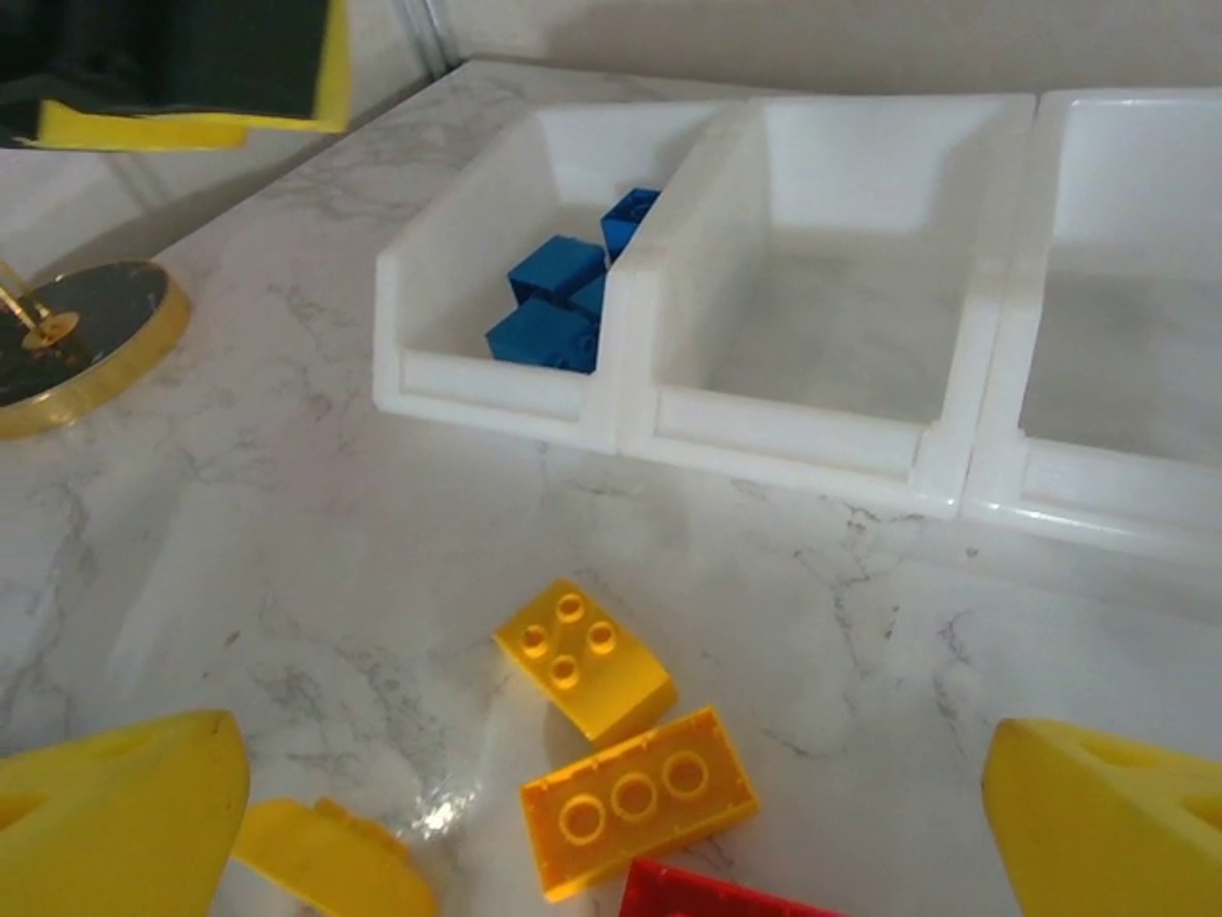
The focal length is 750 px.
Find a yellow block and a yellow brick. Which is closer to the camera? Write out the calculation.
Yellow block: pixel (669, 788), depth ≈ 21.4 cm
Yellow brick: pixel (579, 654), depth ≈ 24.1 cm
Depths: 21.4 < 24.1
Closer to the camera: yellow block
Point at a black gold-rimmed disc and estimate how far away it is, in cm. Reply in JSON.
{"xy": [128, 306], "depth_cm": 46.7}
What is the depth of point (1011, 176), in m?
0.266
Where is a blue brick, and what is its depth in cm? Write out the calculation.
Location: (562, 266)
Opposite edges: (517, 300), (590, 245)
Span in pixels = sqrt((590 - 517)^2 + (300 - 245)^2) = 91 px
True span ≈ 4.6 cm
Depth = focal length * true span / span in pixels = 750 * 4.6 / 91 = 37.9 cm
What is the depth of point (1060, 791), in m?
0.079
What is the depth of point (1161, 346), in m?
0.299
